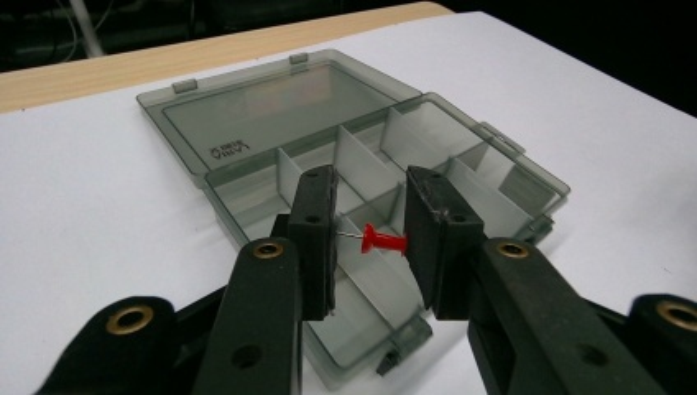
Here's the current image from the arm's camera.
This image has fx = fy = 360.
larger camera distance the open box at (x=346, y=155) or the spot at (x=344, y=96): The spot at (x=344, y=96).
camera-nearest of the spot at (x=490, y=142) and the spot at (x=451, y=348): The spot at (x=451, y=348).
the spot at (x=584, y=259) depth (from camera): 252 mm.
